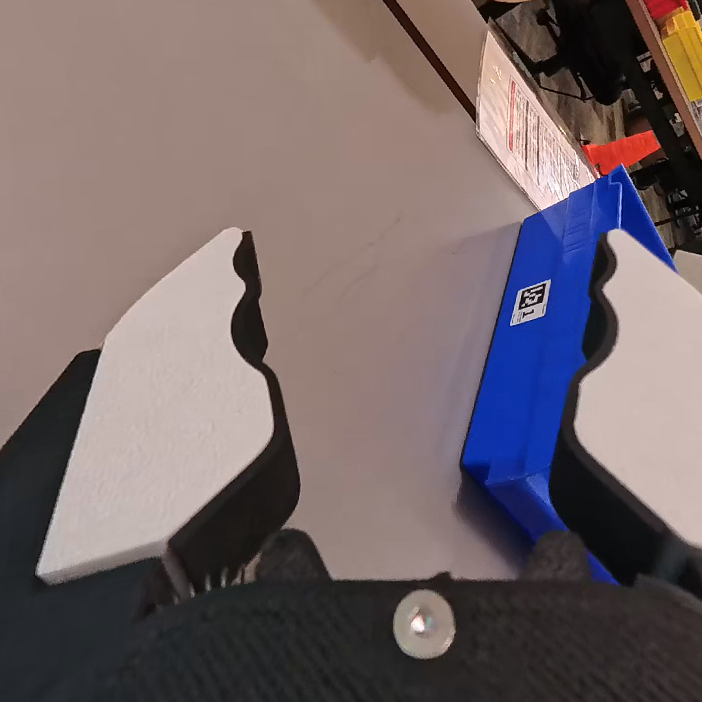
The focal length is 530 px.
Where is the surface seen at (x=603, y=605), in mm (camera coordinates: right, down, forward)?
(25, 24, 53)

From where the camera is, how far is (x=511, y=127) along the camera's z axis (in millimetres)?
505

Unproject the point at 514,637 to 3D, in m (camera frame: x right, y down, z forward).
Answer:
(0.016, 0.026, 0.053)

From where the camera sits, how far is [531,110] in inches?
22.02

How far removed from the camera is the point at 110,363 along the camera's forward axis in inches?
3.64

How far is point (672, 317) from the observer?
3.43 inches

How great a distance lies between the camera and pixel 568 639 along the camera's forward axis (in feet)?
0.17

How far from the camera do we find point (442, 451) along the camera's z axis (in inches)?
12.76

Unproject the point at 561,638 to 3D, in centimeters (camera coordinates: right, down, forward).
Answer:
(2.0, 2.6, 5.2)

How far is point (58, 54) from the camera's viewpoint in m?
0.20

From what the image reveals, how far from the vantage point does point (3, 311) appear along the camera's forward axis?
18.5 cm

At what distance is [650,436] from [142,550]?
65 mm

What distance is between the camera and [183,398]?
8.5 cm
